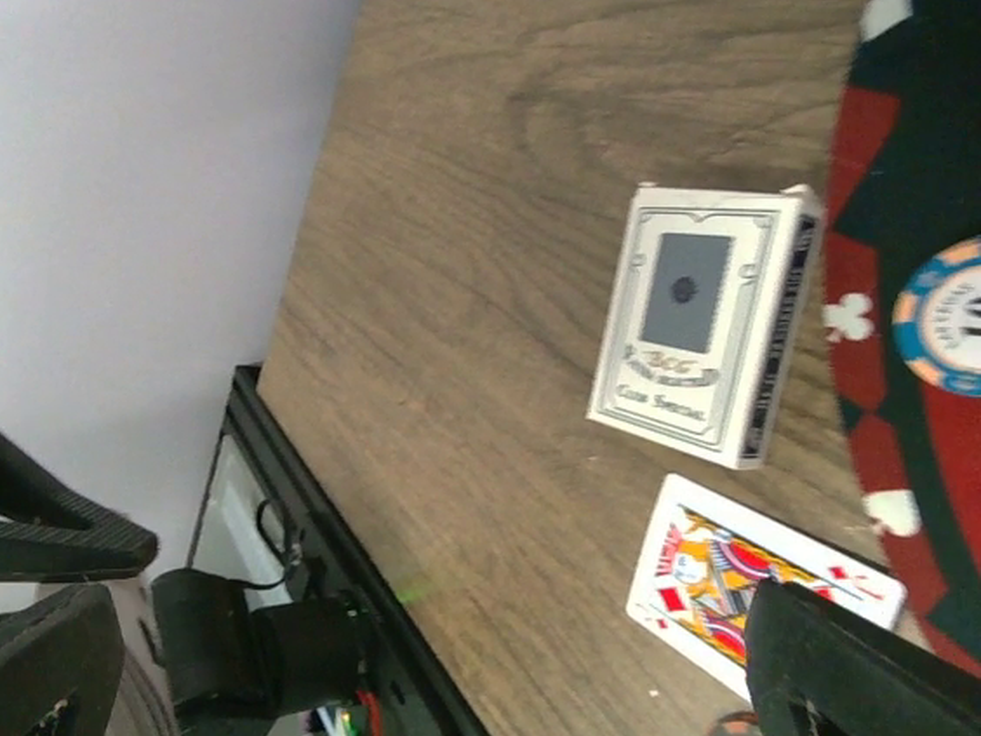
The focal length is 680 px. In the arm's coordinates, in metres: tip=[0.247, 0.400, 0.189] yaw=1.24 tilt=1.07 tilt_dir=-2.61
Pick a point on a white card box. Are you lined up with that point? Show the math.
White card box: at (712, 263)
Spot straight below the gripper: (912, 557)
Error right in the picture ~ -0.042 m
Error up in the picture ~ 0.095 m
Picture right, in the arm's axes = (cos(yaw), sin(yaw)) = (cos(1.24), sin(1.24)) = (0.325, 0.946)
Picture up, in the arm's axes = (-sin(yaw), cos(yaw)) = (-0.946, 0.325)
Move = error right * picture right + error up * picture up = -0.042 * (0.325, 0.946) + 0.095 * (-0.946, 0.325) = (-0.104, -0.009) m
Goal = tip + move = (0.247, 0.400) + (-0.104, -0.009) = (0.143, 0.391) m
Length of the move = sqrt((-0.104)**2 + (-0.009)**2) = 0.104 m
Lined up (within 0.02 m)? 0.104 >= 0.02, so no
